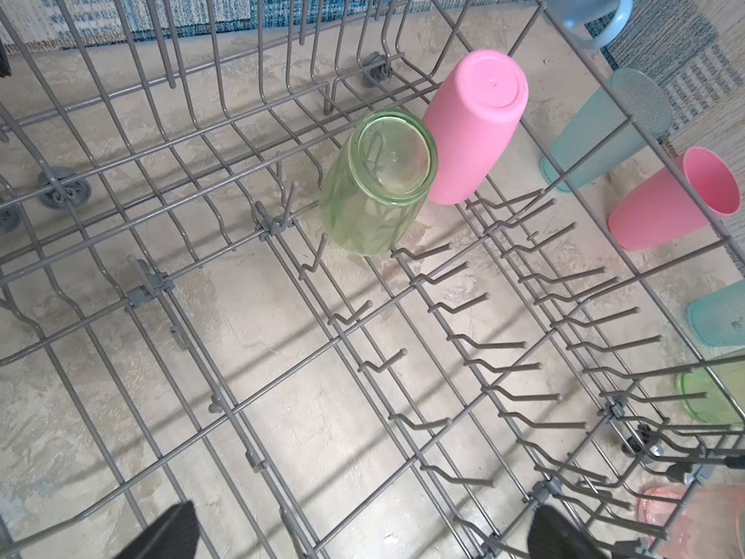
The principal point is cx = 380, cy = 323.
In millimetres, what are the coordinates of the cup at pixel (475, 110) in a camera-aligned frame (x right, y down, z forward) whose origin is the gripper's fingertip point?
(83, -190, 169)
